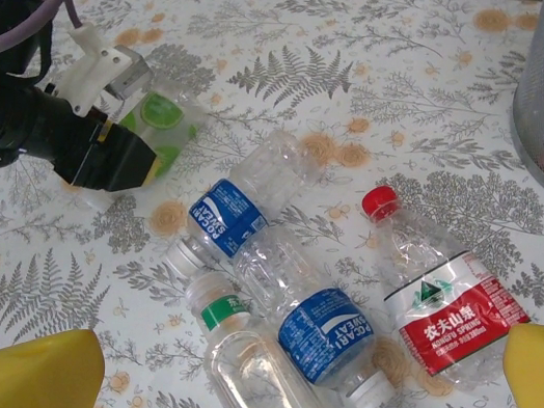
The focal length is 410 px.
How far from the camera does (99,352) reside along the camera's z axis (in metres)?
0.098

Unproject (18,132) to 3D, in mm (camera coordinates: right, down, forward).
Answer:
(-201, -57, 331)

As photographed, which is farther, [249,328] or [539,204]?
[539,204]

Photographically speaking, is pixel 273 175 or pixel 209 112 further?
pixel 209 112

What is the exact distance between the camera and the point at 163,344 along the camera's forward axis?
15.10 inches

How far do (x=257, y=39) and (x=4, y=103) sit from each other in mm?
321

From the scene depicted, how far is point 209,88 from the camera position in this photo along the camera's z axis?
1.702 ft

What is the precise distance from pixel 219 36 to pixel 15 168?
0.320m

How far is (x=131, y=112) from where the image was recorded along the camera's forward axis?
447 millimetres

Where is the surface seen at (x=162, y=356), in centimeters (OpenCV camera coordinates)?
(-9.9, 13.9, 37.8)

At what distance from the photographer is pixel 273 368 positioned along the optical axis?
0.969 ft

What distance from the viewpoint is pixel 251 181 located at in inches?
14.64

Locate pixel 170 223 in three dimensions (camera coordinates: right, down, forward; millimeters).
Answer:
(-107, 21, 441)

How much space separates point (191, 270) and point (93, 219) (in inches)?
6.74

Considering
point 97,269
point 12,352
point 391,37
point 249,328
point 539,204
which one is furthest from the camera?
point 391,37

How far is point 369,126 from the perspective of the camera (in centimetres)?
43.2

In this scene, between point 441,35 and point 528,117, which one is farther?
point 441,35

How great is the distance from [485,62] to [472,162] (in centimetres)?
13.3

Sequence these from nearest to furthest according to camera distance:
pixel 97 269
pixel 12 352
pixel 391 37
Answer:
pixel 12 352 < pixel 97 269 < pixel 391 37

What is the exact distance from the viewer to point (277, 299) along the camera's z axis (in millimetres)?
315

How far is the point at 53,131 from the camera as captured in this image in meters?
0.352

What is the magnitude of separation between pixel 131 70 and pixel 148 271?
197 mm

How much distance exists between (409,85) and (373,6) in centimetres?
14.5
